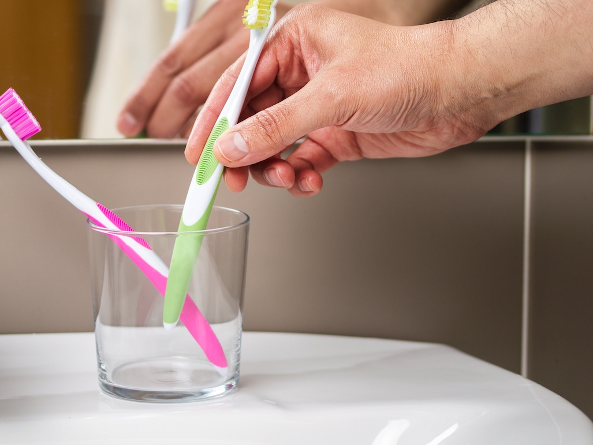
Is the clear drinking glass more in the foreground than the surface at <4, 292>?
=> yes
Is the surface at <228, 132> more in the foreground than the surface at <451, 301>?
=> yes
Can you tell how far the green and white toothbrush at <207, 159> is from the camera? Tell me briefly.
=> Around 18.7 in.
